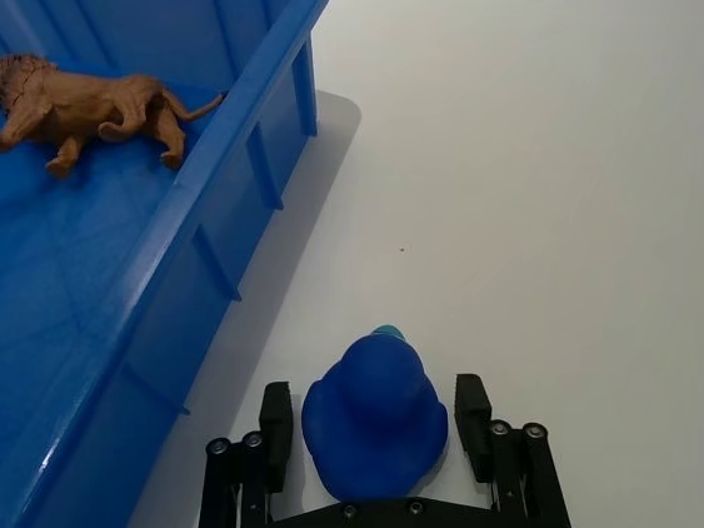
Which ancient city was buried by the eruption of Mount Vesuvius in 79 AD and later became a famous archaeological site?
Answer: Pompeii was buried by that eruption, as was nearby Herculaneum.
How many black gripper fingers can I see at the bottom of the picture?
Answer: Two.
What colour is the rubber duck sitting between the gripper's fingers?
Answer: The duck's body is blue.
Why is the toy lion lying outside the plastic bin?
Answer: The toy lion is actually inside the plastic bin, not outside it.
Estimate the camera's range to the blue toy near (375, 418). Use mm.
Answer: Roughly 139 millimetres.
